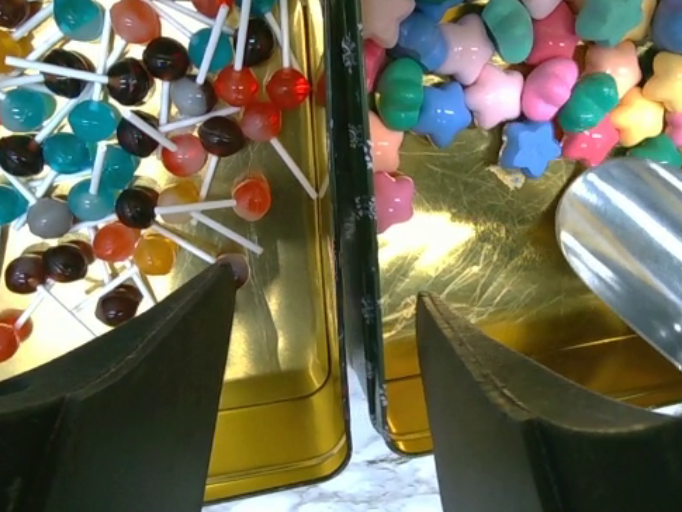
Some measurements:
Point (288, 425) is at a depth of 9 in.
Point (203, 225) is at a depth of 8 in.
Point (591, 365) is at a depth of 10 in.
Point (310, 370) is at a depth of 9 in.
Point (135, 17) is at a depth of 7 in.
Point (377, 30) is at a depth of 7 in.
Relative to the camera, point (113, 404) sits at a depth of 3 in.
Between point (591, 365) and point (310, 370), the distance is 5 in.
